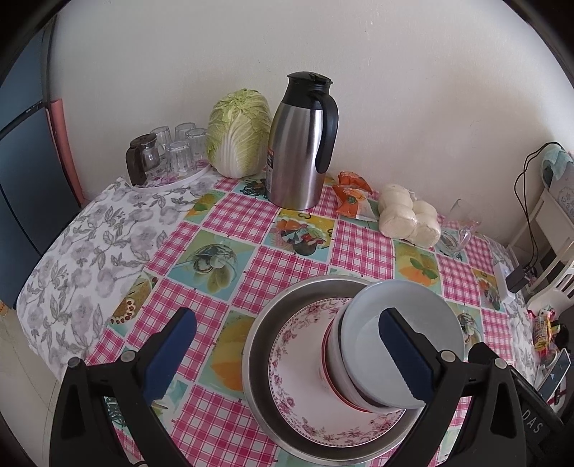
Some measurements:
1. the depth at the top white bowl at (427, 305) in mm?
169 millimetres.
2. the depth at the steel plate at (262, 323) in mm?
227 millimetres.
3. the depth at the steel thermos jug at (301, 144) in mm?
366 millimetres.
4. the depth at the floral plate at (301, 363) in mm?
226 millimetres.
5. the depth at the spot at pixel (262, 86) in mm?
463 millimetres.
6. the depth at the cabbage at (239, 133) in mm?
402 millimetres.
7. Which of these is closer to the viewer: the red-rimmed bowl at (334, 363) or the checked tablecloth at (233, 212)?
The red-rimmed bowl.
